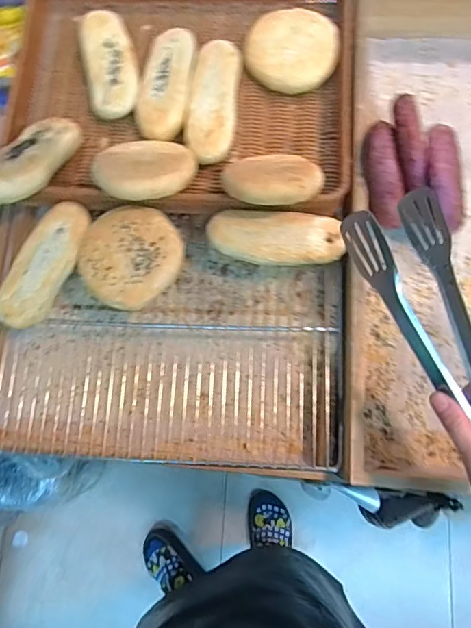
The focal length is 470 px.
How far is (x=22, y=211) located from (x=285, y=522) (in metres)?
1.037

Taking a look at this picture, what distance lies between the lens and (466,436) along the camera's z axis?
34.9cm

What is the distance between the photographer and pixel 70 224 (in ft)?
1.755

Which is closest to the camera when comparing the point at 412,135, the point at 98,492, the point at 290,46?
the point at 412,135

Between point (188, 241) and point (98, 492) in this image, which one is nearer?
point (188, 241)

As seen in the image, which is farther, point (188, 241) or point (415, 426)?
point (188, 241)

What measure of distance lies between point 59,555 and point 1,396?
989 millimetres

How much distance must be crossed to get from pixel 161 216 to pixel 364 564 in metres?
1.184

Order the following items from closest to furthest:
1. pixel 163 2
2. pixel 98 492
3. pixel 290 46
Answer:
pixel 290 46, pixel 163 2, pixel 98 492

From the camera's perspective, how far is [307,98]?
589mm

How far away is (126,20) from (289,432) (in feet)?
1.921

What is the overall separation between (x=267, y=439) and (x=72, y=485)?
773mm

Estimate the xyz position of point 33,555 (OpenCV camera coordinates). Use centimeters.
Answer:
(-56.6, 67.7, 130.0)

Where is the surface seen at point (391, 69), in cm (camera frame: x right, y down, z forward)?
(22.0, -34.4, 65.9)

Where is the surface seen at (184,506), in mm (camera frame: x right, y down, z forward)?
(-144, 542, 1305)

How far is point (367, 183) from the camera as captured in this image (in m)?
0.522

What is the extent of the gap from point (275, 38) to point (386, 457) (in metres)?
0.517

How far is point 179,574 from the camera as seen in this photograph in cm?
118.3

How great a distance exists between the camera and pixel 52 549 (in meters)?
1.299

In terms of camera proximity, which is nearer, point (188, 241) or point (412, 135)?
point (412, 135)

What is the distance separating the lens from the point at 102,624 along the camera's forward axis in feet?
4.083

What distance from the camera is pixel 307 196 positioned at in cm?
49.0

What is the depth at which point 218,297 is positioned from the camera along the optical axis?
58.7 cm
